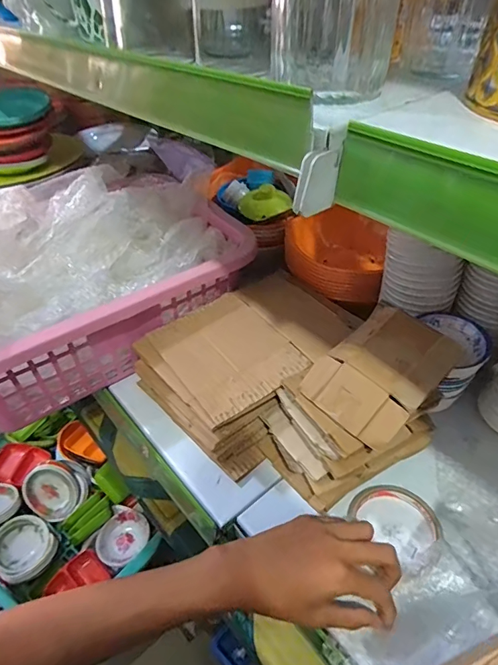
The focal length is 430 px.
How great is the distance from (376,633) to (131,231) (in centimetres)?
52.4

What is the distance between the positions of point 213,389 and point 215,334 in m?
0.08

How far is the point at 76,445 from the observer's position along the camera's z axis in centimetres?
84.7

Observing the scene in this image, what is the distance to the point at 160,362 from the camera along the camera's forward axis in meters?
0.48

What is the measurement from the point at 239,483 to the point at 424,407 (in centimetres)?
20.9

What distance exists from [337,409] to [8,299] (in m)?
0.39

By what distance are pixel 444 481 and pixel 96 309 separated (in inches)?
16.60

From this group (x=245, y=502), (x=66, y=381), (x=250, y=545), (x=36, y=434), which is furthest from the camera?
(x=36, y=434)

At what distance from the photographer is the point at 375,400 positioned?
0.38 metres

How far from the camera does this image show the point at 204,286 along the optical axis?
544mm

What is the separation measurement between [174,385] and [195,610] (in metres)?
0.21

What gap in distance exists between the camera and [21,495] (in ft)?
2.53

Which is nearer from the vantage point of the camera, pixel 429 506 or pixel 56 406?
pixel 429 506

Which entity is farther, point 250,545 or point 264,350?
point 264,350

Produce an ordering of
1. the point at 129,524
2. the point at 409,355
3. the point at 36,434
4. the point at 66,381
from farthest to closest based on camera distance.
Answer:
1. the point at 36,434
2. the point at 129,524
3. the point at 66,381
4. the point at 409,355

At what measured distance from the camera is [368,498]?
448 mm

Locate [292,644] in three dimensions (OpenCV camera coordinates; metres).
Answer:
(0.049, 0.347, 0.476)

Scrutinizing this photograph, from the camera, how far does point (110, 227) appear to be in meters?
0.56

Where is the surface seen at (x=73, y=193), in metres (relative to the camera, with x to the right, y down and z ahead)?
(-0.221, -0.176, 0.539)

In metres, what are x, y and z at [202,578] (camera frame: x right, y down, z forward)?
(-0.038, 0.200, 0.347)

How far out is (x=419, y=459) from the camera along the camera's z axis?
0.48 metres

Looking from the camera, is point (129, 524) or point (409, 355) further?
point (129, 524)

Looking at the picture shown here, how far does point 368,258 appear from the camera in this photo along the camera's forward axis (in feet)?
2.22
